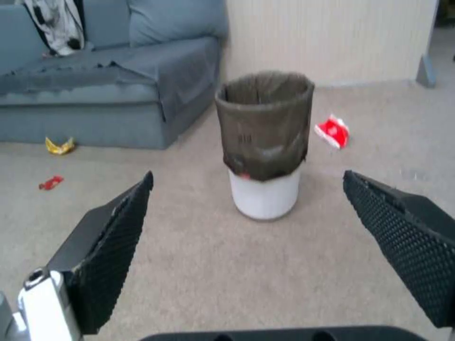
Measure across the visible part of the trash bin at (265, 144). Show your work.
Physical span: about 23.0 cm
Opposite edges: (221, 140), (307, 149)
Apparent span = sqrt((307 - 221)^2 + (149 - 140)^2) = 86 px
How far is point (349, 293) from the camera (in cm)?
46.2
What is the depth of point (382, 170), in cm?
77.0
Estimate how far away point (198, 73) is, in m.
1.273
